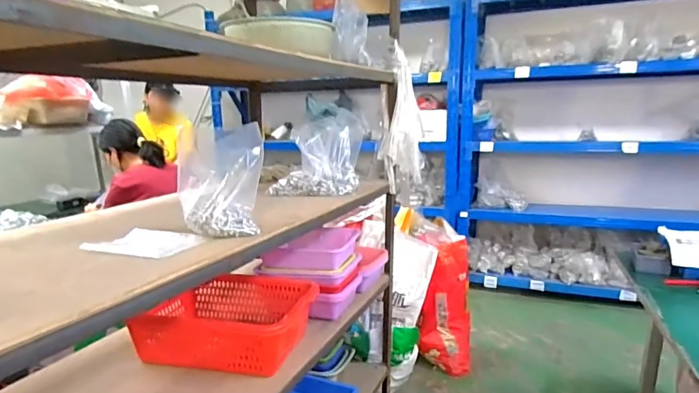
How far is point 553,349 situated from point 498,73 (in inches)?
63.54

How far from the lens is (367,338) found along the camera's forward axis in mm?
1741

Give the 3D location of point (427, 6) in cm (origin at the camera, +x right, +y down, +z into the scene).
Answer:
(46.2, -110.9, 269.5)

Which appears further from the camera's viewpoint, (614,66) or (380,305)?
(614,66)

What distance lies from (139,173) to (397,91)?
104.4 cm

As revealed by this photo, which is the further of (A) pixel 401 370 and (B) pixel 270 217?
(A) pixel 401 370

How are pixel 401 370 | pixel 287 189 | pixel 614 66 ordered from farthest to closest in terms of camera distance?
pixel 614 66 → pixel 401 370 → pixel 287 189

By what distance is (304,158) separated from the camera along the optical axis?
58.31 inches

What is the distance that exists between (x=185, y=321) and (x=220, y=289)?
0.207 meters

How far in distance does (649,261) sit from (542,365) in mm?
888

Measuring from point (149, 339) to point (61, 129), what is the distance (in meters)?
1.619

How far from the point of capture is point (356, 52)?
1.441 metres

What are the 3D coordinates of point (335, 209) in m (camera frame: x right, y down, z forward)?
(-0.036, 0.036, 1.205)

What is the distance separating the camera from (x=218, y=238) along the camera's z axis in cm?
89.1

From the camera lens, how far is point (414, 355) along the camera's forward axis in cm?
184.7

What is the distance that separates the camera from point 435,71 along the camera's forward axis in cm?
280.5

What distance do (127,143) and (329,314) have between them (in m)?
1.190

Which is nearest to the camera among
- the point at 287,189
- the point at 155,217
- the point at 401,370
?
the point at 155,217

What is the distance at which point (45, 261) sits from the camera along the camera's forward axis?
782 mm

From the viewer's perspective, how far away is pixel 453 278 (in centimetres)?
199.5

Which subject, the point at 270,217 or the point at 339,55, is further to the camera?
the point at 339,55

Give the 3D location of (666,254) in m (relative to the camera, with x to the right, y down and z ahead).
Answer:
(0.901, 0.166, 1.243)

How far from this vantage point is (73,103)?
2.190m
